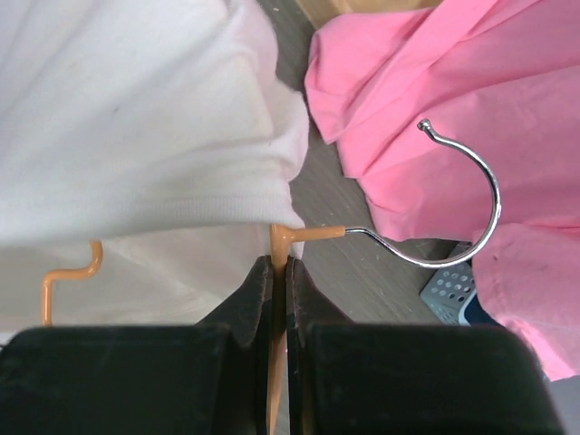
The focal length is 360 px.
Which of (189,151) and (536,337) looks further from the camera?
(536,337)

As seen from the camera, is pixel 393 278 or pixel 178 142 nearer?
pixel 178 142

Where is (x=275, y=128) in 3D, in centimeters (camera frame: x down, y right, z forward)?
(-3.6, -0.4, 13.6)

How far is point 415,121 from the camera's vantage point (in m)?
0.407

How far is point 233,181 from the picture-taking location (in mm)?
133

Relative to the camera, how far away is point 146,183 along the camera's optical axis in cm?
14.5

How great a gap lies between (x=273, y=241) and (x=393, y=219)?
1.181 ft

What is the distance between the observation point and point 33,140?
0.166 metres

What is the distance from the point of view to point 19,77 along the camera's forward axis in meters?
0.171

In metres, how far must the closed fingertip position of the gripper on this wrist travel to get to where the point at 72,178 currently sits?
0.100

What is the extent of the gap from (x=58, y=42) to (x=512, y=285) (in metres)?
0.358

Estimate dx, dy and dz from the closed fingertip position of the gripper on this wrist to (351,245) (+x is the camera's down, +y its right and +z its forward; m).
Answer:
(0.013, 0.088, 0.314)

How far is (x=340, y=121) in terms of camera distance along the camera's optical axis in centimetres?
39.9

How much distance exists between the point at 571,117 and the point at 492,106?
0.223 feet

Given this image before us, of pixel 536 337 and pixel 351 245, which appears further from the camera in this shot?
pixel 351 245

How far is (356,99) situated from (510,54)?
157mm

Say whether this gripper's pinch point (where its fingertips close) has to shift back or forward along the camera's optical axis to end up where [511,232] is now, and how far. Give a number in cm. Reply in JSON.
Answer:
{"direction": "forward", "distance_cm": 17.7}

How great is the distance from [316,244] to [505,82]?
259 millimetres

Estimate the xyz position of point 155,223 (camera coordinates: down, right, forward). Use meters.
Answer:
(0.001, -0.053, 0.145)

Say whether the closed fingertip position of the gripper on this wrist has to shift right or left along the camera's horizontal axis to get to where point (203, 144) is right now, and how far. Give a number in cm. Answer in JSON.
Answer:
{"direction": "left", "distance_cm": 3.0}

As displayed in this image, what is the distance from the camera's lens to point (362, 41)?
0.379 meters

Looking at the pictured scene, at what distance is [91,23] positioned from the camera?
15.9 cm

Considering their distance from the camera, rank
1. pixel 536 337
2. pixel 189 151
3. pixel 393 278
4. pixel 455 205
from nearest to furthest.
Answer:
pixel 189 151, pixel 536 337, pixel 455 205, pixel 393 278

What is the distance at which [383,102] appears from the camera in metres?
0.402

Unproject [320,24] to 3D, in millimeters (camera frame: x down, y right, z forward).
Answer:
(-227, 41, 408)

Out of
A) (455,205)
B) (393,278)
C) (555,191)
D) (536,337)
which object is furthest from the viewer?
(393,278)

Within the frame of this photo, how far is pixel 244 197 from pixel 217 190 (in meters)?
0.011
